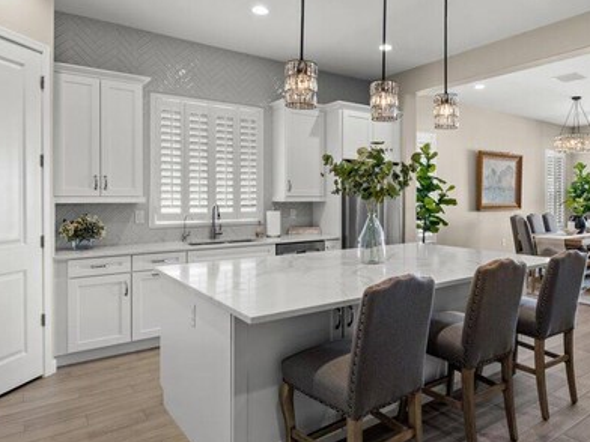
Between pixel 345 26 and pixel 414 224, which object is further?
pixel 414 224

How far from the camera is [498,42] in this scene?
14.2 ft

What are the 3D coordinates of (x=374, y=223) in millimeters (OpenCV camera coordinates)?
(546, 13, 3015)

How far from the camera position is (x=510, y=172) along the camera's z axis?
8.35 meters

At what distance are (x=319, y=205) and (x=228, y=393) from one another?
360 centimetres

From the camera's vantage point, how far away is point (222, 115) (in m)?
5.06

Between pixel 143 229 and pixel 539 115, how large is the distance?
301 inches

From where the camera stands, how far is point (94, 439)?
2.85 m

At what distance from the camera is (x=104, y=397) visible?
134 inches

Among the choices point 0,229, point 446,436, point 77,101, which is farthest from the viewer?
point 77,101

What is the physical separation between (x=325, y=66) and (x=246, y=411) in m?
4.45

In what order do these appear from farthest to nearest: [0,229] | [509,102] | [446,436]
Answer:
[509,102], [0,229], [446,436]

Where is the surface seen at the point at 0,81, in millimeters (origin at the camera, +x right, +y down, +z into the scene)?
(-1958, -960, 3387)

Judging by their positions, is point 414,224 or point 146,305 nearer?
point 146,305

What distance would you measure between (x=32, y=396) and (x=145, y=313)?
0.98 metres

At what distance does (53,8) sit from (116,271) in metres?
2.19

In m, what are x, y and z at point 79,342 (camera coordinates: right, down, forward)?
(-1.68, 0.96, 4.03)

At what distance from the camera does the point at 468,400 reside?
223 cm

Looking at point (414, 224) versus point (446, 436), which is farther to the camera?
point (414, 224)

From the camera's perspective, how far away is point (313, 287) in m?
2.33

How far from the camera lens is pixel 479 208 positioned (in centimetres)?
788

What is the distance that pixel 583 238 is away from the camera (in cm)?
621

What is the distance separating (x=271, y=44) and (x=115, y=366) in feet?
11.0
